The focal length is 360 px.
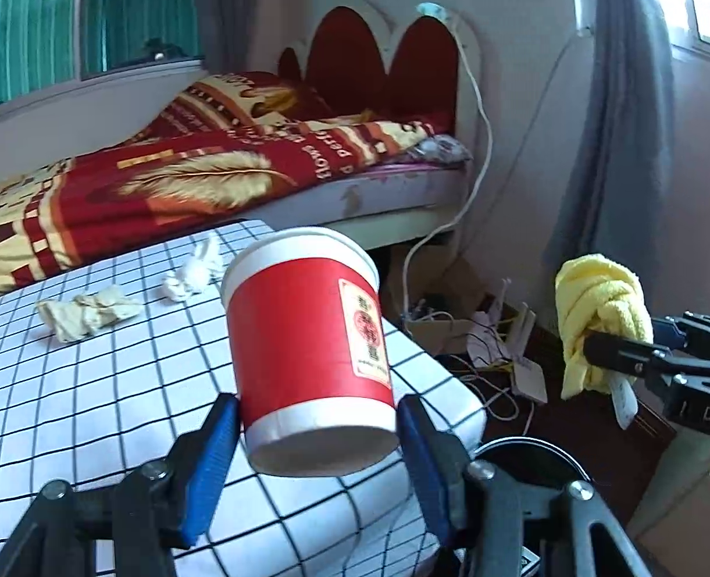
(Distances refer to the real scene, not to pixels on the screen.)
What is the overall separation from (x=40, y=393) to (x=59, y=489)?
30.0 cm

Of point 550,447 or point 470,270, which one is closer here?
point 550,447

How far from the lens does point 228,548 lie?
156 mm

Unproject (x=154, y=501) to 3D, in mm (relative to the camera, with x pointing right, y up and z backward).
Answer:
(-43, -47, -58)

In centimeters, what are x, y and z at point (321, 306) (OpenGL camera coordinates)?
(-1.1, -0.6, -11.4)

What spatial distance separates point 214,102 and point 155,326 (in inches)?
53.13

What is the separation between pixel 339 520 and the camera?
187 mm

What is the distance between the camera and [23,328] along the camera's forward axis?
31.2 centimetres

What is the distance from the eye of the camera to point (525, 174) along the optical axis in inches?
35.25

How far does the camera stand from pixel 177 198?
1.846 feet

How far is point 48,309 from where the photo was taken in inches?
11.02

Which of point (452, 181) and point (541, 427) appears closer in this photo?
point (541, 427)

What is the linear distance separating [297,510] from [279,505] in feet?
0.038

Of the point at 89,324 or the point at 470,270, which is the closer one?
the point at 89,324

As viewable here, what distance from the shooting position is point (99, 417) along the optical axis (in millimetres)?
224

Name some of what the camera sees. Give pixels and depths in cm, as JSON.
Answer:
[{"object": "crumpled white tissue", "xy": [195, 277], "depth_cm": 38.1}, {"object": "red paper cup", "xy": [309, 344], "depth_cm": 10.5}, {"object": "bed", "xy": [151, 193], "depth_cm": 54.7}, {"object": "crumpled beige paper", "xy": [88, 313], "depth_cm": 30.4}, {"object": "table", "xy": [35, 437], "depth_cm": 18.9}]

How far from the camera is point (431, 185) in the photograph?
949mm

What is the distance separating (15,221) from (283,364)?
0.671 m
